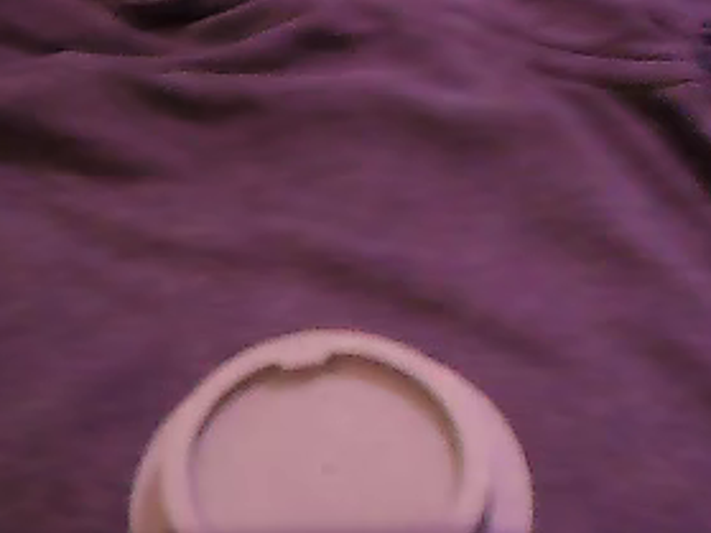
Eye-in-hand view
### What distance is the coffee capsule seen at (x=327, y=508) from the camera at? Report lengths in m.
0.089 m.

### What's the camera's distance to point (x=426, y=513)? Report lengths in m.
0.089 m.

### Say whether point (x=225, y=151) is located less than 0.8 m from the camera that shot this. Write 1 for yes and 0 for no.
1

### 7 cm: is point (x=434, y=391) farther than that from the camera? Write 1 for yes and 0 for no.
1

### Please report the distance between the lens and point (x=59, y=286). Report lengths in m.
0.345 m.

